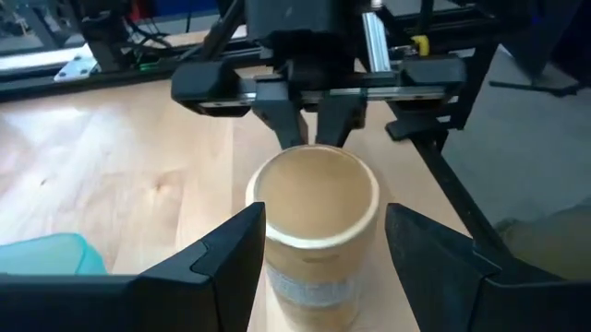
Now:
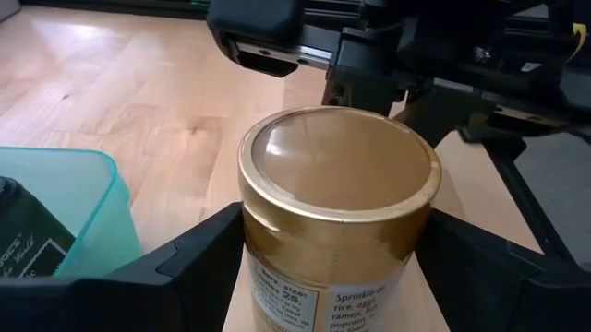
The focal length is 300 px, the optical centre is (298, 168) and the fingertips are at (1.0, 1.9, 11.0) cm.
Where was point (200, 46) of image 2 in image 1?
[156, 106]
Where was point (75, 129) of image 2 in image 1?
[55, 210]
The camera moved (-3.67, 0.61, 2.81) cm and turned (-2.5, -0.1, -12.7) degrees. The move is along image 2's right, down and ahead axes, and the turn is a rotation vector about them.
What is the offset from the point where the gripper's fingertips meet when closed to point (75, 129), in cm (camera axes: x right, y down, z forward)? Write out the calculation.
Same point in image 1: (55, 210)
Lens distortion: small
Without the rotation = (55, 210) rotated by (2.5, 0.1, 12.7) degrees = (54, 143)
Shift in x = 54 - 75 = -21 px
Pixels from centre = 54 - 298 = -244 px
Depth = (focal length * move right - pixels from centre * move ahead) / shift = (300 * (-3.67) - (-244) * 2.81) / (-21) = (-1101 - (-685.64)) / (-21) = -415.36 / (-21) = 19.8 cm
Right of the camera ~ -14.9 cm
Down from the camera ~ -2.6 cm
From the fingertips = (right, down, depth) - fingertips = (-14.9, -2.6, 19.8) - (1.0, 1.9, 11.0) = (-15.9, -4.5, 8.8) cm
Between the fingers? no
